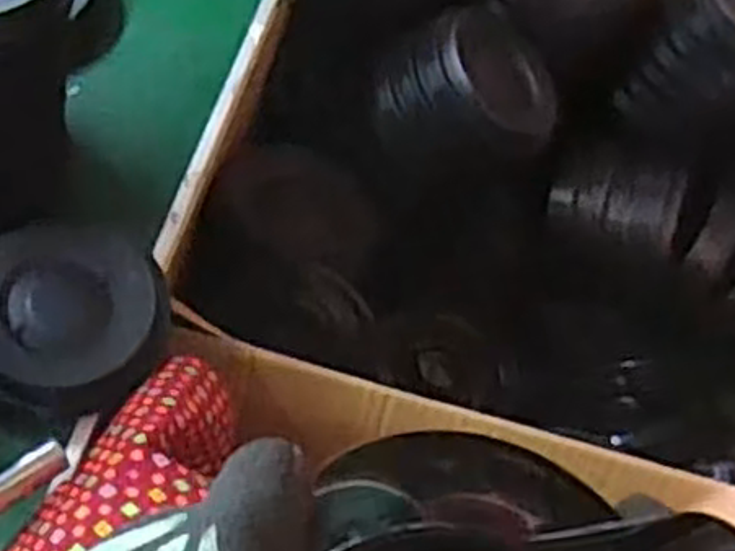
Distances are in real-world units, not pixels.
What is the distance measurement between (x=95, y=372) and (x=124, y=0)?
1.006ft

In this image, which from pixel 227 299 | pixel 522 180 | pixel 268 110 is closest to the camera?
pixel 227 299

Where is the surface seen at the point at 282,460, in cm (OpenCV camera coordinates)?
(-1.6, 3.4, 20.0)

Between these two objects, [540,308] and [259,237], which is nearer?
[259,237]

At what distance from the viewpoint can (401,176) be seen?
34.61 inches

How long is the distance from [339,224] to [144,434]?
1.097ft

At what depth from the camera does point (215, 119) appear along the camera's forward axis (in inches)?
27.76

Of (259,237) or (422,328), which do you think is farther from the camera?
(422,328)

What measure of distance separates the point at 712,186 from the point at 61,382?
546mm

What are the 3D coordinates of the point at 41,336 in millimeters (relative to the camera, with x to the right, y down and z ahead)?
(-181, 34, 585)

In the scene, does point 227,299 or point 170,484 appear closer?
point 170,484

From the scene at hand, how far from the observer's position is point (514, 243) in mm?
922

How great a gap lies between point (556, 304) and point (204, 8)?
38.0cm

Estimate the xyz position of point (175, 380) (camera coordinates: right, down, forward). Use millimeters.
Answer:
(-103, 57, 577)

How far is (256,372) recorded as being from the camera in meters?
0.666

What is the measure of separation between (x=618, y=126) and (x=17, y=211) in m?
0.506

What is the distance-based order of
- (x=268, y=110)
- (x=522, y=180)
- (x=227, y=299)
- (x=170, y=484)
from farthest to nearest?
(x=268, y=110) → (x=522, y=180) → (x=227, y=299) → (x=170, y=484)

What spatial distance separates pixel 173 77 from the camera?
2.349 feet

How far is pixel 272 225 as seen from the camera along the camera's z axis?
2.652 feet

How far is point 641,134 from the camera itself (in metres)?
0.922

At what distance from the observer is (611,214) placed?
889mm

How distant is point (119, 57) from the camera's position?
722 millimetres
